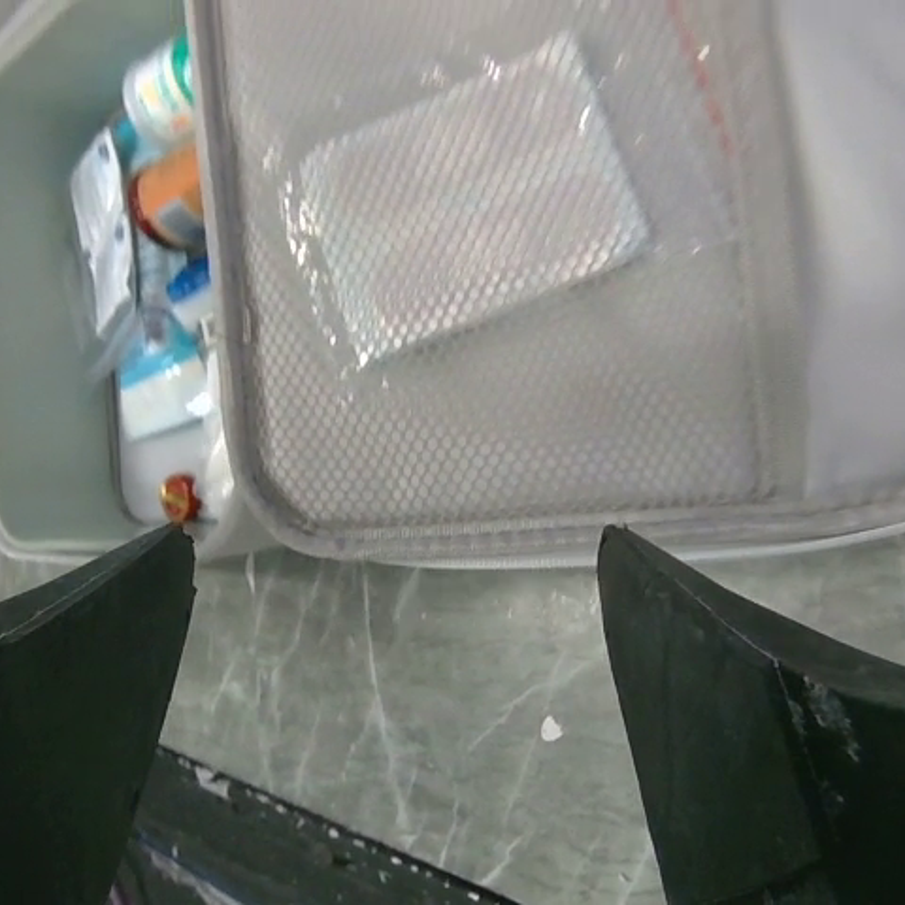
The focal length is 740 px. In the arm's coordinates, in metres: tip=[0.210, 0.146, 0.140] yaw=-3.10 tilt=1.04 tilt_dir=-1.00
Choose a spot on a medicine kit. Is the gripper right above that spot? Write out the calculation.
Medicine kit: pixel (564, 268)
Spot straight below the gripper: (583, 508)
Offset right in the image ~ -0.003 m
Offset up in the image ~ 0.066 m
Image right, in the arm's axes = (cos(yaw), sin(yaw)) = (cos(-3.10), sin(-3.10)) = (-0.999, -0.042)
Image up, in the arm's axes = (-sin(yaw), cos(yaw)) = (0.042, -0.999)
Move = offset right * image right + offset up * image up = -0.003 * (-0.999, -0.042) + 0.066 * (0.042, -0.999) = (0.006, -0.066) m
Target = tip + move = (0.210, 0.146) + (0.006, -0.066) = (0.216, 0.080) m
Length of the move = sqrt(0.006**2 + (-0.066)**2) = 0.066 m
Lined up (within 0.02 m)? 0.066 >= 0.02, so no
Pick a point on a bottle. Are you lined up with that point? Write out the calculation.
Bottle: pixel (157, 83)
Spot straight below the gripper: (583, 508)
Offset right in the image ~ -0.212 m
Offset up in the image ~ 0.177 m
Image right, in the arm's axes = (cos(yaw), sin(yaw)) = (cos(-3.10), sin(-3.10)) = (-0.999, -0.042)
Image up, in the arm's axes = (-sin(yaw), cos(yaw)) = (0.042, -0.999)
Move = offset right * image right + offset up * image up = -0.212 * (-0.999, -0.042) + 0.177 * (0.042, -0.999) = (0.219, -0.168) m
Target = tip + move = (0.210, 0.146) + (0.219, -0.168) = (0.429, -0.022) m
Length of the move = sqrt(0.219**2 + (-0.168)**2) = 0.276 m
Lined up (within 0.02 m)? 0.276 >= 0.02, so no
